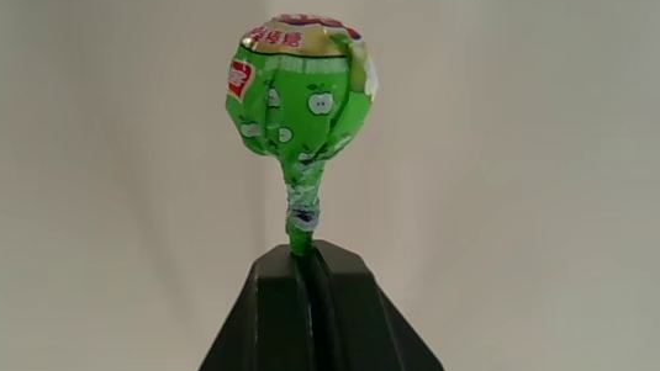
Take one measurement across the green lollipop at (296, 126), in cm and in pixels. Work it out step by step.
True size ≈ 2.3 cm
Endpoints: (226, 94), (345, 149)
Size in the image = √((345 - 226)² + (149 - 94)²) = 131 px
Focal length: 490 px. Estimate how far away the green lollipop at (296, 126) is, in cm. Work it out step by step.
Depth = focal length · true size / size in the image = 490 · 2.3 / 131 = 8.6 cm
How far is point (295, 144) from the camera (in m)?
0.08
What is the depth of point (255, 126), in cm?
8.3
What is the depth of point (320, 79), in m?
0.08
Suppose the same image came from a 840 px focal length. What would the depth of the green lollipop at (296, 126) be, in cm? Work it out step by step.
Depth = focal length · true size / size in the image = 840 · 2.3 / 131 = 14.7 cm
